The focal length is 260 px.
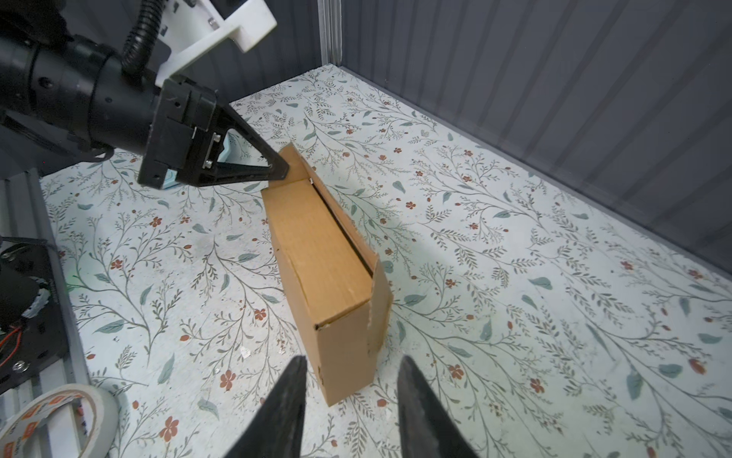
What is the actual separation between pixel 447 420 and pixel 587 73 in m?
0.55

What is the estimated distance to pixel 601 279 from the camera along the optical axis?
370 mm

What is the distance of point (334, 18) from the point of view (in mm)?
718

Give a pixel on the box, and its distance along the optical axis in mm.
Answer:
[328,270], 187 mm

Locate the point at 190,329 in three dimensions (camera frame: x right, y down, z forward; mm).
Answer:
(-210, 125, 327)

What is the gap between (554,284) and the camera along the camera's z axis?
365 millimetres

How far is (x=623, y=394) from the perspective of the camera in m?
0.29

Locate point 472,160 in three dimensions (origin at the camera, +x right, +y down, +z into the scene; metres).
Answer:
(0.238, -0.122, 0.518)

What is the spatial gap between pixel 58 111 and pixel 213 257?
264mm

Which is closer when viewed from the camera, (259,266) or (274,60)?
(259,266)

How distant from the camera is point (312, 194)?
244 millimetres

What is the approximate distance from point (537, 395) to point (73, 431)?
500mm

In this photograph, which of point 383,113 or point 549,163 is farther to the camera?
point 383,113

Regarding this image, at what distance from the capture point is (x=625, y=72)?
0.37 meters

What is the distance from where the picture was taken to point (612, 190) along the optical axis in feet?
1.50

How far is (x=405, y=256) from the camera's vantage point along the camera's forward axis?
39.0 centimetres

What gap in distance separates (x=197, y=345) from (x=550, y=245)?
1.709 ft

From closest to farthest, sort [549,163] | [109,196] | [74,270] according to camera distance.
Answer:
1. [74,270]
2. [109,196]
3. [549,163]
